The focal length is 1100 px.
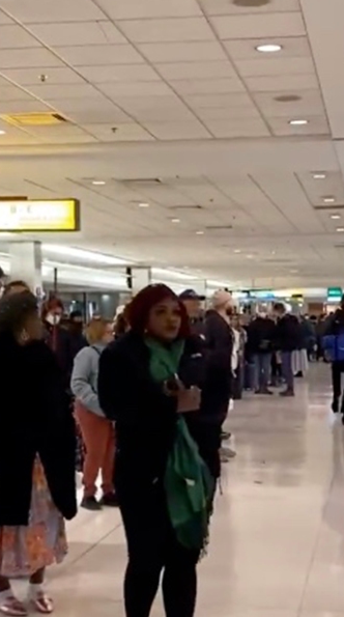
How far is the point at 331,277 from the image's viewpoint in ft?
155

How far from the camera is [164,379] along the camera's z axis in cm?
457

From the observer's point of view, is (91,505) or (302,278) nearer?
(91,505)

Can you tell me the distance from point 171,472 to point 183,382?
39 centimetres

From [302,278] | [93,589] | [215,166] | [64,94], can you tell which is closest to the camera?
[93,589]

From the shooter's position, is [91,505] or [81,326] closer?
[91,505]

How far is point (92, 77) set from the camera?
9.69m

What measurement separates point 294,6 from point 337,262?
29.0 meters

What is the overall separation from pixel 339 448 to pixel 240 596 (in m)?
6.54

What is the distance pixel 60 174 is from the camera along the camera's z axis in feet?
48.9

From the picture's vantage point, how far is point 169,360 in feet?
15.2

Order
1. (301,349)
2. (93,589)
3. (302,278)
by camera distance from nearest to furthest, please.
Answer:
1. (93,589)
2. (301,349)
3. (302,278)

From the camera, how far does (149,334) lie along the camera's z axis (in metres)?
4.63

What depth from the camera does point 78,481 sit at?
1045 cm

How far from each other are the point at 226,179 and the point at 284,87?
17.4 feet

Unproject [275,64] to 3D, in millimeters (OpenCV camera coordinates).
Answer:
(852, -2007, 9221)

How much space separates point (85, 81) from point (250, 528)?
433 cm

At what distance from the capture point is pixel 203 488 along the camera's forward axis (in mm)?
4558

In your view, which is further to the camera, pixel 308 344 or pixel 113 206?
pixel 308 344

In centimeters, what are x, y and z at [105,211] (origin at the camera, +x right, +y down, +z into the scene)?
(-117, -170, 1946)

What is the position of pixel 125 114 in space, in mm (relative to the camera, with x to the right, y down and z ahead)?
(-471, -1977, 11406)

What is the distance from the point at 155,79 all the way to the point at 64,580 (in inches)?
197

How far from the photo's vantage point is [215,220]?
2129 centimetres
